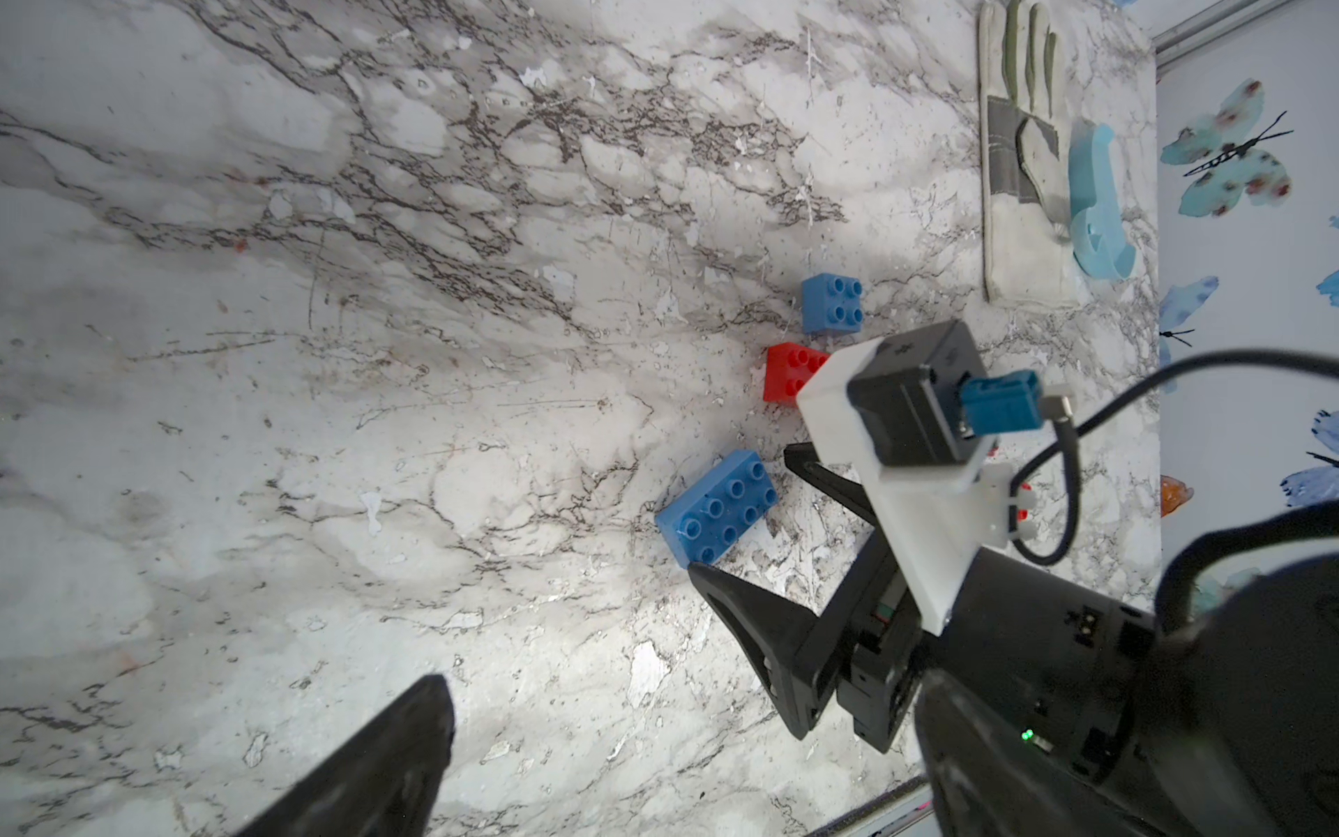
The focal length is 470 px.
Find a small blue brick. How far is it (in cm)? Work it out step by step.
Position in the image: (833, 303)
Edges: (802, 304), (861, 303)
Span in the image = sqrt((861 - 802)^2 + (304 - 303)^2) = 59 px
Actual span ≈ 3.8 cm
Depth = focal length * actual span / span in the image = 470 * 3.8 / 59 = 30.3 cm
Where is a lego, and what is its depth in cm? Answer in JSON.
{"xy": [716, 506], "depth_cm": 23.4}
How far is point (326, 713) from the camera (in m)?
0.182
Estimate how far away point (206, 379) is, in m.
0.166
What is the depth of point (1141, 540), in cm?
55.2
